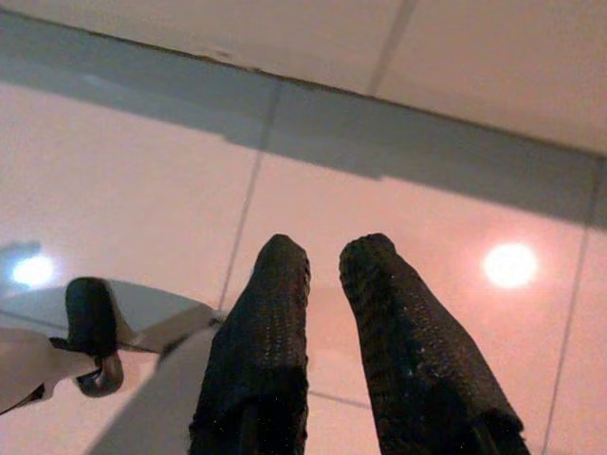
Does point [120, 41] lie beyond 0.3 m of the camera?
Yep.

Does point [571, 426] lie beyond 0.2 m of the camera?
Yep.

Does point [187, 256] lie beyond 0.8 m of the camera?
Nope.

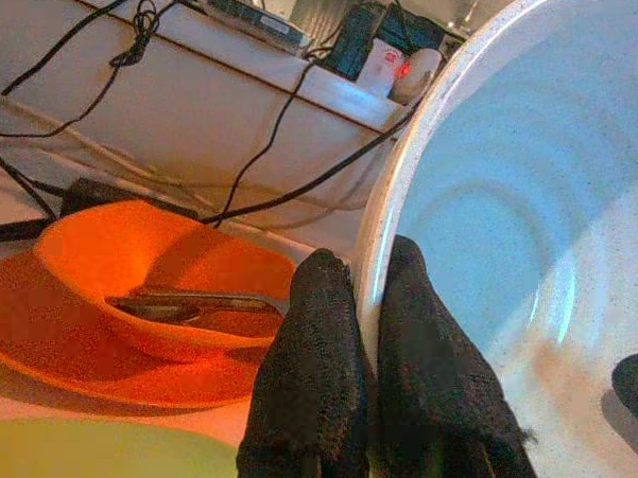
Does the orange bowl at pixel [149, 291] lie beyond 0.51 m of the camera?
Nope.

Does point [562, 255] lie beyond 0.1 m of the camera?
Yep.

Does point [297, 105] lie beyond 0.2 m of the camera?
Yep.

